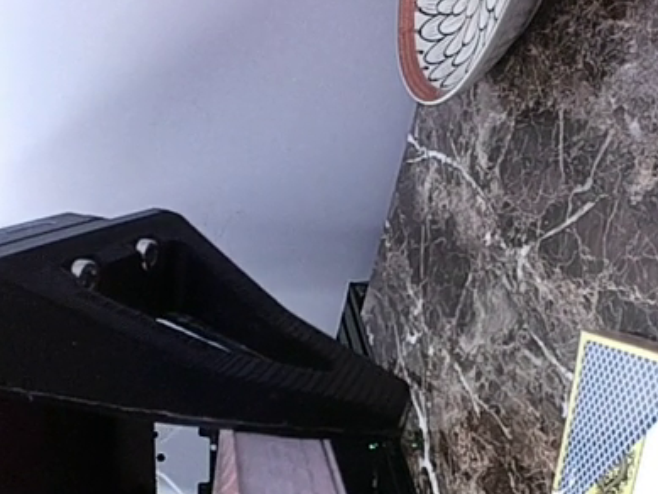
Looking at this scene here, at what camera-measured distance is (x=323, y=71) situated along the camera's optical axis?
502mm

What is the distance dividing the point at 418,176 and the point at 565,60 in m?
0.202

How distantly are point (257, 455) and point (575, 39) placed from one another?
0.855 ft

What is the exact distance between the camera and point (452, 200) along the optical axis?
39.3cm

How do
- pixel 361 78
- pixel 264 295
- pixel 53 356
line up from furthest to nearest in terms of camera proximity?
pixel 361 78, pixel 264 295, pixel 53 356

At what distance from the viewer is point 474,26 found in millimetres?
361

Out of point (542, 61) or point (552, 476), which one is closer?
point (552, 476)

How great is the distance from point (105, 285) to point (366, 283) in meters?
0.526

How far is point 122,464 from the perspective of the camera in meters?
0.146

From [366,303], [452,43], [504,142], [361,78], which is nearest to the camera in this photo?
[504,142]

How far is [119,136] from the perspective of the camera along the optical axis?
50.5 cm

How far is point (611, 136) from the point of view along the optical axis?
0.231 meters

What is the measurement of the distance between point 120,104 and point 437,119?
276 millimetres

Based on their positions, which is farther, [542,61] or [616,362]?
[542,61]

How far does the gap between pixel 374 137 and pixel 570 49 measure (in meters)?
0.284

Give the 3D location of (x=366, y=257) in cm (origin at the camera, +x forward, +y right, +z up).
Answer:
(61.8, 4.0, -1.2)

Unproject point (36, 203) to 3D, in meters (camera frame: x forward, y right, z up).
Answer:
(0.526, -0.290, 0.048)

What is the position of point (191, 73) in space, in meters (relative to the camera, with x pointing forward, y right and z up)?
(0.487, -0.121, 0.153)

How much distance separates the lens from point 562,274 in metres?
0.260

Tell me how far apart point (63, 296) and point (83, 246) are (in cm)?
1.9

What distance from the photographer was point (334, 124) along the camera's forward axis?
529 mm

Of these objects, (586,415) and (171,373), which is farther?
(586,415)

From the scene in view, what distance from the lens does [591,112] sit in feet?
0.811
